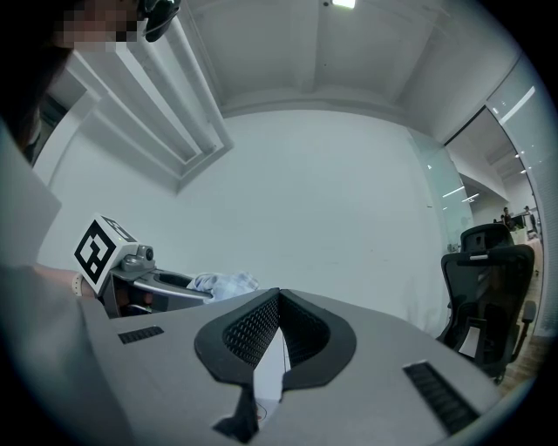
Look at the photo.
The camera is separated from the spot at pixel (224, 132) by 35.1 in.
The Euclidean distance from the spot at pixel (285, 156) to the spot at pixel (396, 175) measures 39.0 in.
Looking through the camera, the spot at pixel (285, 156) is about 39.1 in away.
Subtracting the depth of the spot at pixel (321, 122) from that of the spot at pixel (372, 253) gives -11.2 in.
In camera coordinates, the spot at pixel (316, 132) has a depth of 40.8 in.
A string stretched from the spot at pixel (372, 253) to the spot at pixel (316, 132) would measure 43.5 in.
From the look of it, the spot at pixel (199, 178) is 39.9 in from the camera.
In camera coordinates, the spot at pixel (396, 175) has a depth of 35.4 in.
